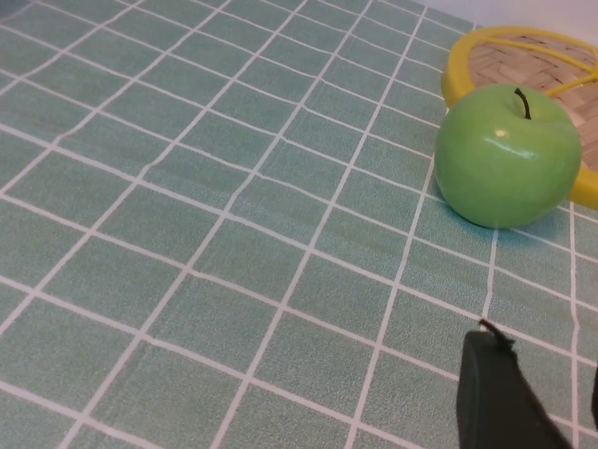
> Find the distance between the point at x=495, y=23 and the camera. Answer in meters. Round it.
0.51
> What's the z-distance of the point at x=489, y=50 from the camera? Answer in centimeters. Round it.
44
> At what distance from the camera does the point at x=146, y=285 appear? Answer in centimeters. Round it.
25
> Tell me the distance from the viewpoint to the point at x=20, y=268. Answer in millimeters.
244
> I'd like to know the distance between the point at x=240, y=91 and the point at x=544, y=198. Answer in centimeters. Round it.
20
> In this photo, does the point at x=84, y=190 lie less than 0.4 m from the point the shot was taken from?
Yes.
